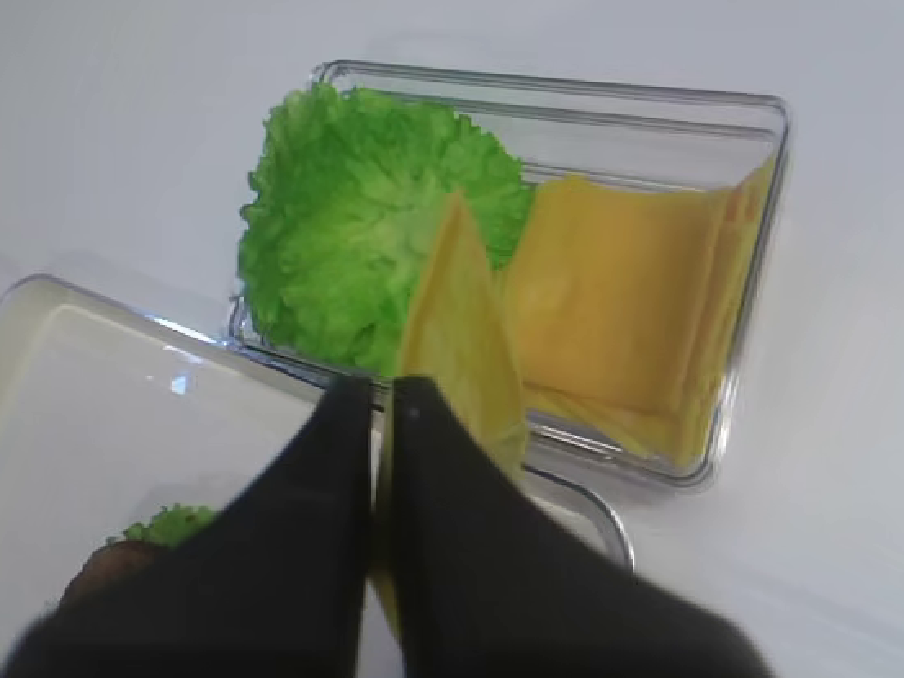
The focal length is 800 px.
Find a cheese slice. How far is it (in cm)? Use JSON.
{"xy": [607, 273], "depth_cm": 31.0}
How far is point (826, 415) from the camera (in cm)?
29.8
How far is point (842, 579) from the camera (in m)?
0.280
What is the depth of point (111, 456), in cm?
42.2
